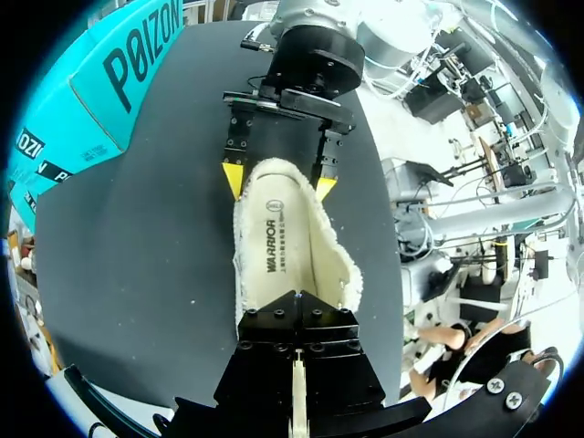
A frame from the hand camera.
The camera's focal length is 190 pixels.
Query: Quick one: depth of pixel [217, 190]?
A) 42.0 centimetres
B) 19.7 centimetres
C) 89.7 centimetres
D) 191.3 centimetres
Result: B
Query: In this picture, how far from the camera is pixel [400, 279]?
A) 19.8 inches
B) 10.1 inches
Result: B
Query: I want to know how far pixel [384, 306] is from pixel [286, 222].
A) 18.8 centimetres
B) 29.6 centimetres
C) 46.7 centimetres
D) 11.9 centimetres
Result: A
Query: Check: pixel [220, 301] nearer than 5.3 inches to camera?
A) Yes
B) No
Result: B
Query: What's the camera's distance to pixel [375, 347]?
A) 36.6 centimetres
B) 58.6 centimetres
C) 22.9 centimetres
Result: C
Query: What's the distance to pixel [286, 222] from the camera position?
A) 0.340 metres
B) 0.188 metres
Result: B
